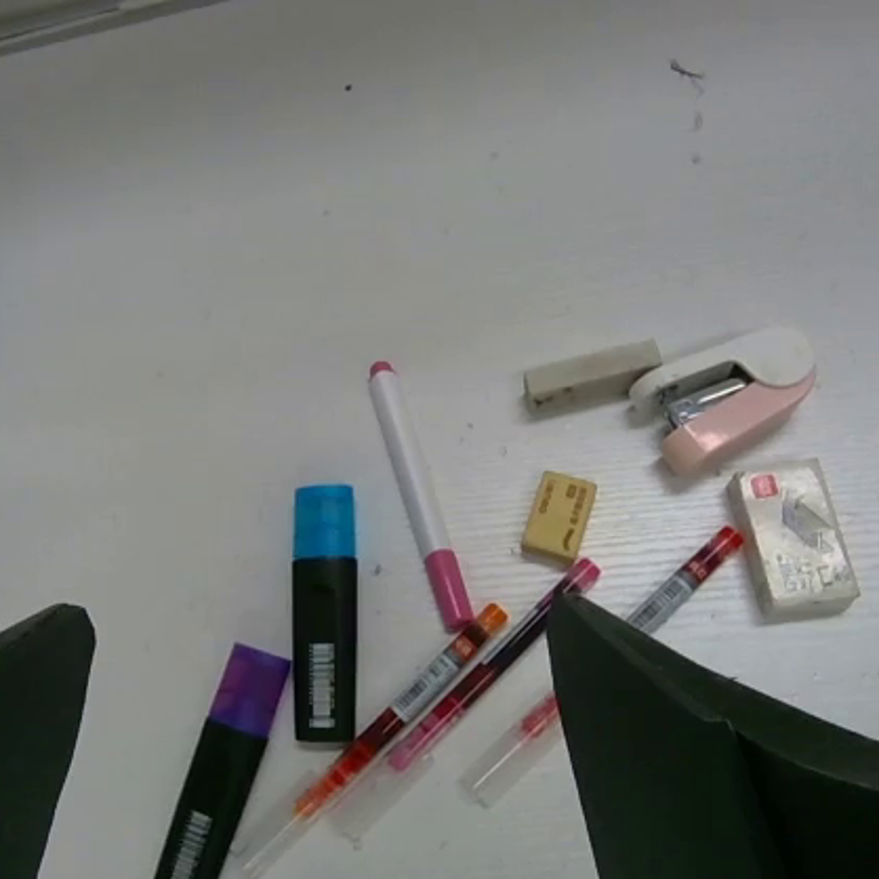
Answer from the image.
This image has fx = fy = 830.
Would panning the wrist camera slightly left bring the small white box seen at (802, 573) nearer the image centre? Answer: no
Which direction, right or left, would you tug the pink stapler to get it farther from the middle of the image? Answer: right
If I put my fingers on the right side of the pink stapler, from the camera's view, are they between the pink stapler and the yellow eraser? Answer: no
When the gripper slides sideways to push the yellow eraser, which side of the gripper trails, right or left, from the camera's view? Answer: left
